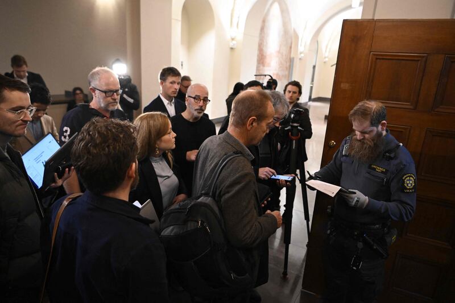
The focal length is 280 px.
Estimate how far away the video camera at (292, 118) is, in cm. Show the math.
Endpoints: (280, 123), (301, 123)
Real size ≈ 18.9 cm
Size in the image = 301 − 280 = 21 px
Depth = focal length × real size ÷ size in the image = 280 × 18.9 ÷ 21 = 252.0 cm
